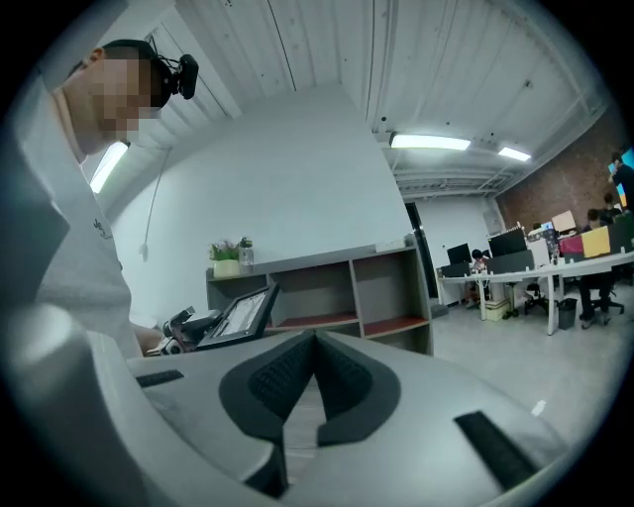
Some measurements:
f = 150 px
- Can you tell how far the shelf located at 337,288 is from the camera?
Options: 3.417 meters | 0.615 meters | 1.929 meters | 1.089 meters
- 0.615 meters
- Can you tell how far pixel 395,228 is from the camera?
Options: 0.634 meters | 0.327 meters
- 0.634 meters
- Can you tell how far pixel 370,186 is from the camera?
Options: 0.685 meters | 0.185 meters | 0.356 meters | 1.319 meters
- 0.685 meters
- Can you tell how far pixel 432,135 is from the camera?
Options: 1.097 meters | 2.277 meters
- 1.097 meters
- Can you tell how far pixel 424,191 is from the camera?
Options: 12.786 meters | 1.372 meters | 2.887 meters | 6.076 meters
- 2.887 meters
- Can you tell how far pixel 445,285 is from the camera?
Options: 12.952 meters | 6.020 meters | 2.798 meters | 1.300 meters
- 2.798 meters
